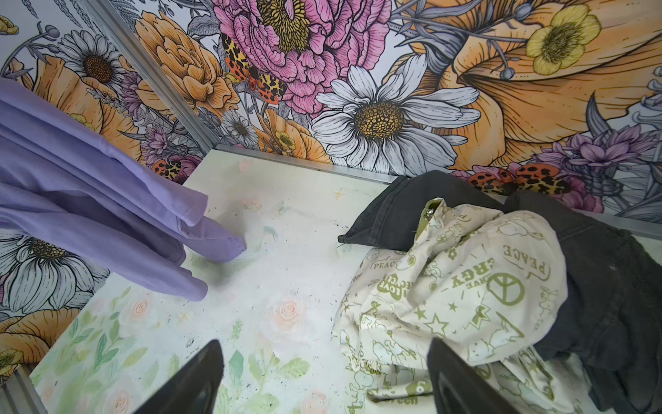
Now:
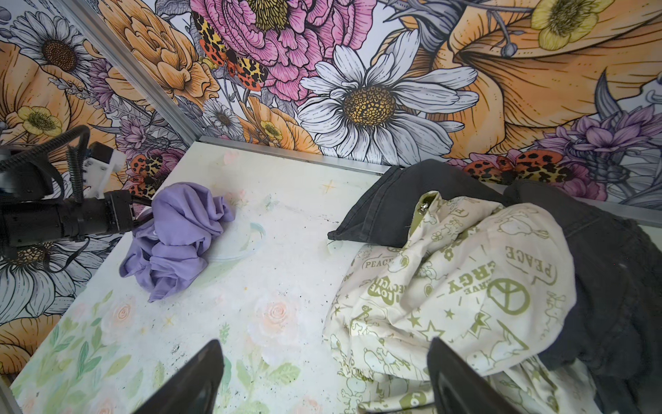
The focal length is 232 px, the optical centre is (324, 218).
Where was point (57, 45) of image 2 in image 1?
[96, 59]
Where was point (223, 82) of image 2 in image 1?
[244, 95]
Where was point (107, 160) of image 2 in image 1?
moved
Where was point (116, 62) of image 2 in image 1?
[146, 75]
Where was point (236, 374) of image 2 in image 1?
[248, 367]
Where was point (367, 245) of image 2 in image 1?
[375, 249]
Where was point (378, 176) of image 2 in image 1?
[385, 185]
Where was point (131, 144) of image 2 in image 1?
[154, 150]
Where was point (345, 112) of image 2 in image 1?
[356, 125]
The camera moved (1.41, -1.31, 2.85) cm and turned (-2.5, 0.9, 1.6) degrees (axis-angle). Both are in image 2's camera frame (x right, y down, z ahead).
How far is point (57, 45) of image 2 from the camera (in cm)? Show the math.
Same point in image 1: (96, 59)
Lens distortion: small, but non-square pixels can throw off triangulation
Depth ≈ 50.6 cm
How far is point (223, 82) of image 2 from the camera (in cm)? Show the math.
Same point in image 1: (244, 95)
Lens distortion: small, but non-square pixels can throw off triangulation
Depth ≈ 53.6 cm
